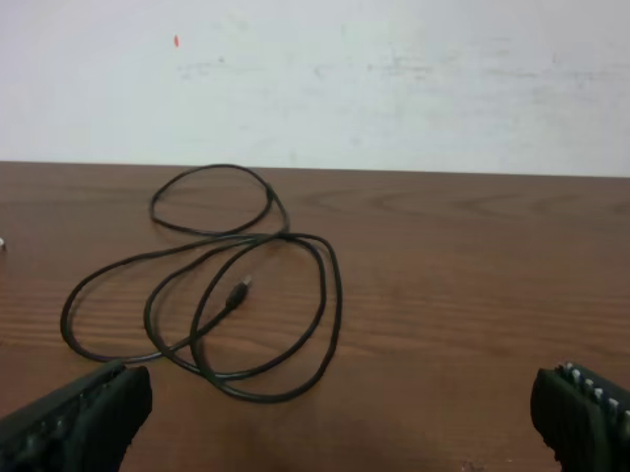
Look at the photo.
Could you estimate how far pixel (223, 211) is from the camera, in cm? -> 51.2 centimeters
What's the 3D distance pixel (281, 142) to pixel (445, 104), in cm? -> 23.0 centimeters
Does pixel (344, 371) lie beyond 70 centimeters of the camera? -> no
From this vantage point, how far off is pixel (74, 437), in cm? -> 7.8 centimeters
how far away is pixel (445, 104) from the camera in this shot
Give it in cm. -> 56.1 centimeters
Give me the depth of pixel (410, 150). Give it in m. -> 0.598 meters
